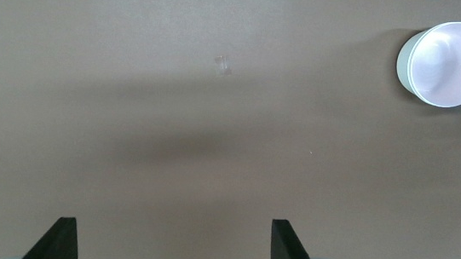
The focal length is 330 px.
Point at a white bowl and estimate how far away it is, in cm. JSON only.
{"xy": [430, 65], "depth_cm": 49.9}
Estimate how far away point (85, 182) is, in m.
0.530
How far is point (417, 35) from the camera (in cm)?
48.2
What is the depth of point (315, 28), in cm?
49.8
